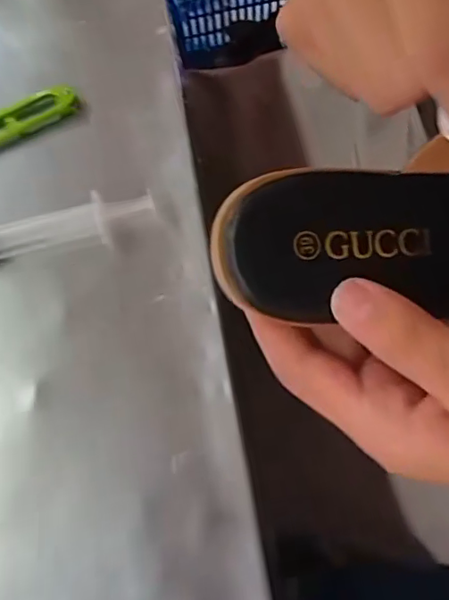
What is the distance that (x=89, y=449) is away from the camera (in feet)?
0.845

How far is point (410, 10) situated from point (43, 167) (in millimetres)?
211

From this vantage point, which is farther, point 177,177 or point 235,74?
point 235,74

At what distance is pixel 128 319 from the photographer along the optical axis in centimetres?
26.8

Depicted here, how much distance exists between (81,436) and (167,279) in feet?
0.262

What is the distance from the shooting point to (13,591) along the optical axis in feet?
0.814

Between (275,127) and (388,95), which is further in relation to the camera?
(275,127)

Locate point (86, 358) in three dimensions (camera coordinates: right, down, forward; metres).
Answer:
(-0.066, 0.023, 0.265)

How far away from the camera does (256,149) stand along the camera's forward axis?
1.457 ft

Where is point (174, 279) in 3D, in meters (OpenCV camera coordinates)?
(-0.025, -0.015, 0.272)

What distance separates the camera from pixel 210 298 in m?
0.270

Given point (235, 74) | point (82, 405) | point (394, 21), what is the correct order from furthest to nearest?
point (235, 74), point (82, 405), point (394, 21)

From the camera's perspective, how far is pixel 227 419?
261 mm

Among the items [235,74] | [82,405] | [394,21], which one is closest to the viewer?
[394,21]

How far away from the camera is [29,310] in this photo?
0.269 m

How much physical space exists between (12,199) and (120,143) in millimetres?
66

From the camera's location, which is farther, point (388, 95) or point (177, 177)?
point (177, 177)

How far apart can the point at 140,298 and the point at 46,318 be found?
4.7 centimetres

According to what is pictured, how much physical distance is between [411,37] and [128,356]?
0.190 m

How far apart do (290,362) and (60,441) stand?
0.396 feet

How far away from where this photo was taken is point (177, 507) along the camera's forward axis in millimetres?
251

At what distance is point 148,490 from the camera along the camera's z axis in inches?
9.95

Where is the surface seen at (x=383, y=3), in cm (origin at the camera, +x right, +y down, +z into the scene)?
(5.2, -9.8, 15.2)
